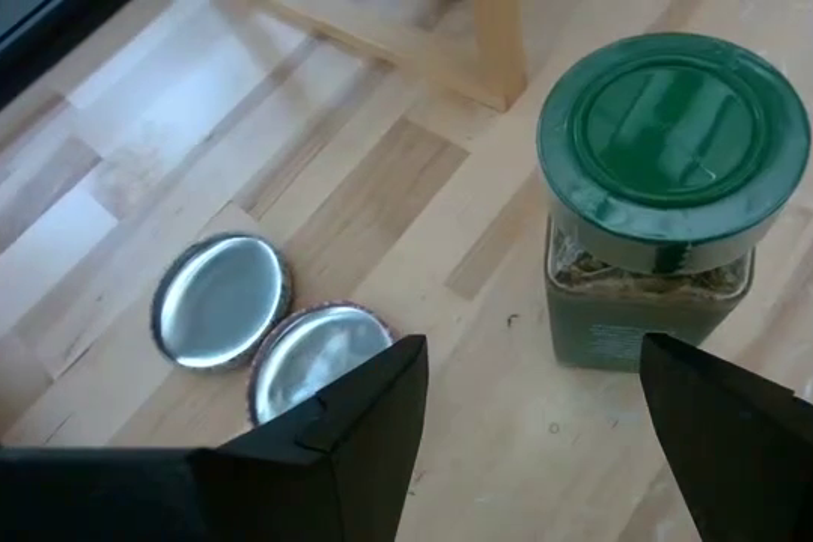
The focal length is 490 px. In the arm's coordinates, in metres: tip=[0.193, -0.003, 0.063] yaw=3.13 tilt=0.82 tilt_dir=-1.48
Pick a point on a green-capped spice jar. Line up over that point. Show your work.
Green-capped spice jar: at (654, 196)
Spot straight below the gripper: (530, 418)
Offset right in the picture ≈ 0.023 m
Offset up in the picture ≈ 0.014 m
Picture right, in the arm's axes = (cos(yaw), sin(yaw)) = (cos(3.13), sin(3.13)) = (-1.000, 0.012)
Picture up, in the arm's axes = (-sin(yaw), cos(yaw)) = (-0.012, -1.000)
Move = offset right * picture right + offset up * picture up = 0.023 * (-1.000, 0.012) + 0.014 * (-0.012, -1.000) = (-0.023, -0.014) m
New position = tip + move = (0.193, -0.003) + (-0.023, -0.014) = (0.170, -0.017) m
Distance to move = sqrt((-0.023)^2 + (-0.014)^2) = 0.027 m
Lined up to begin with (within 0.02 m)? 0.027 >= 0.02, so no
